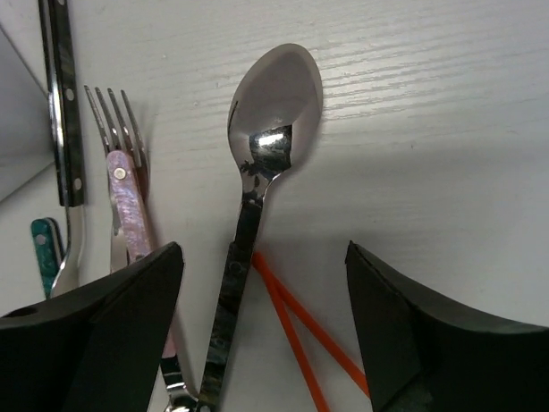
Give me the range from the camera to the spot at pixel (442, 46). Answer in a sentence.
Measured from the camera, the spot at pixel (442, 46) is 15.6 centimeters away.

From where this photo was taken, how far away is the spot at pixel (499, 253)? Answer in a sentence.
The z-distance from the camera to the spot at pixel (499, 253) is 16.8 centimeters.

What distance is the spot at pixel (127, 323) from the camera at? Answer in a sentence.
Measured from the camera, the spot at pixel (127, 323) is 9.6 centimeters away.

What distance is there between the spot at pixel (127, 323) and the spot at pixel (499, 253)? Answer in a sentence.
Going straight from the spot at pixel (127, 323) to the spot at pixel (499, 253) covers 16.7 centimeters.

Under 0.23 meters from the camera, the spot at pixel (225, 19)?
Yes

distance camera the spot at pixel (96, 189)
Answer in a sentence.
The spot at pixel (96, 189) sits 19.5 centimeters from the camera.

